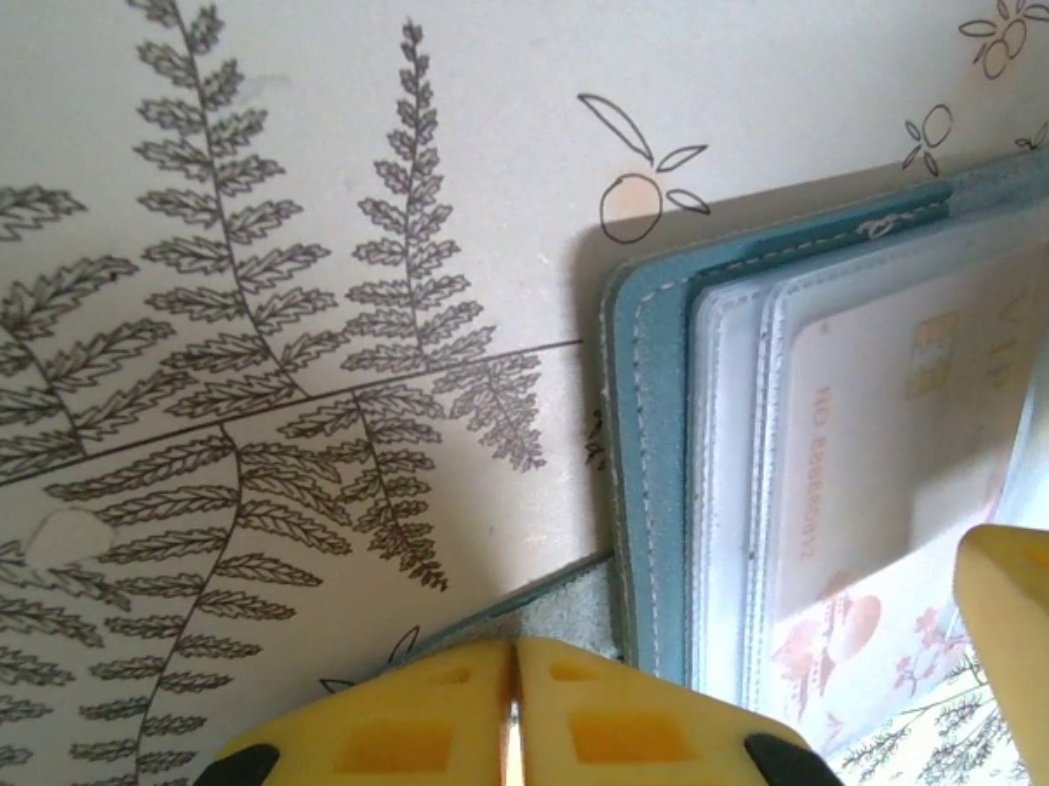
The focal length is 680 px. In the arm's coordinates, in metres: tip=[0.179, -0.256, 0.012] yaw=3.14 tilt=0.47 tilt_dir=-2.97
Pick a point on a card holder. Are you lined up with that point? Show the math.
Card holder: pixel (707, 326)
Where the gripper would land: (507, 661)
Gap right in the image ~ 0.020 m
Gap up in the image ~ 0.048 m
Image right, in the arm's axes = (cos(yaw), sin(yaw)) = (cos(3.14), sin(3.14)) = (-1.000, 0.002)
Image up, in the arm's axes = (-sin(yaw), cos(yaw)) = (-0.002, -1.000)
Move = gap right * image right + gap up * image up = 0.020 * (-1.000, 0.002) + 0.048 * (-0.002, -1.000) = (-0.020, -0.048) m
New position = tip + move = (0.179, -0.256) + (-0.020, -0.048) = (0.159, -0.304) m
Length of the move = sqrt((-0.020)**2 + (-0.048)**2) = 0.052 m
Lined up (within 0.02 m)? 0.052 >= 0.02, so no
